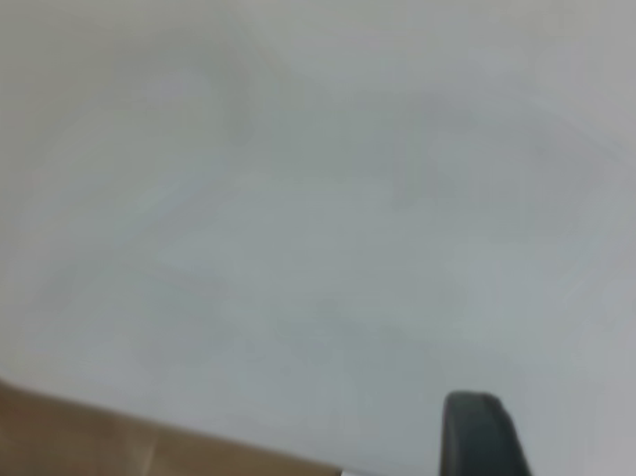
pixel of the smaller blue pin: Not in view.
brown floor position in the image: (57, 461)
